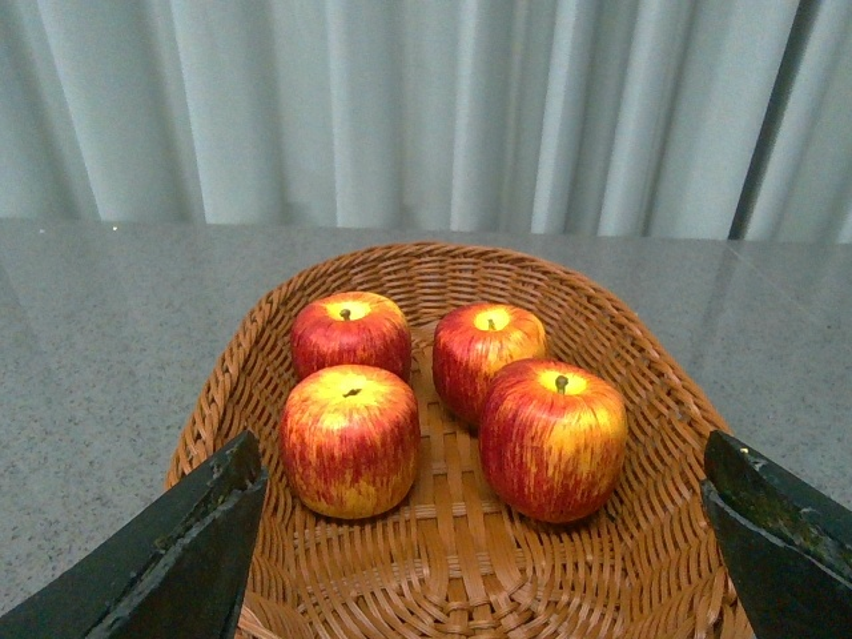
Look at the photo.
[request] How far must I push the gripper forward so the fingertips line up with the apple basket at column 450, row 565, in centimeters?
[reply] 7.5 cm
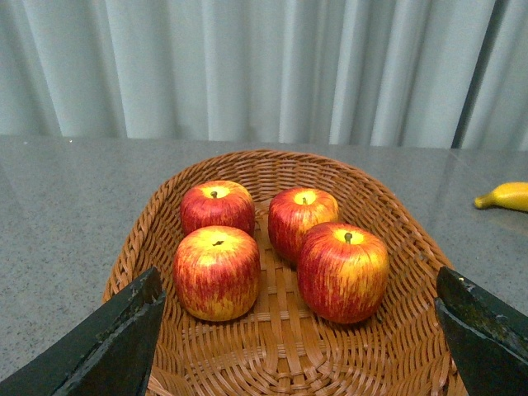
[request] How far must I push the gripper forward so the fingertips line up with the apple basket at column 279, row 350, in centimeters?
[reply] 7.4 cm
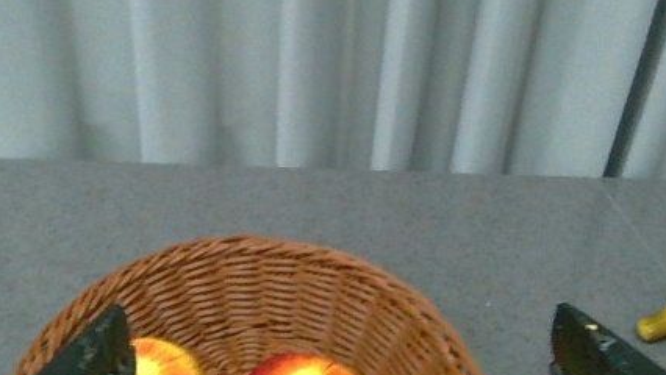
[request] How far must I push the gripper forward so the fingertips line up with the apple basket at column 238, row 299, in centimeters?
[reply] 24.4 cm
